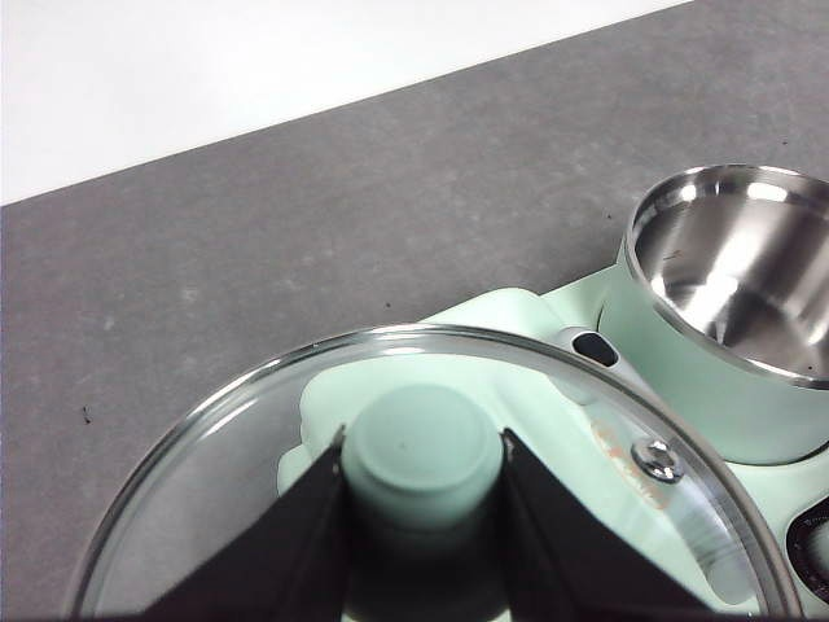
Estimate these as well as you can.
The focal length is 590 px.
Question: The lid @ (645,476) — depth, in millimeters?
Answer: 167 mm

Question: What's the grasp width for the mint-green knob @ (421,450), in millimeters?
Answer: 28 mm

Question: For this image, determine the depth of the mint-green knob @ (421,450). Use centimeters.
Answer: 10.5 cm

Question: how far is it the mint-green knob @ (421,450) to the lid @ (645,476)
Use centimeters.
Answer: 9.1 cm

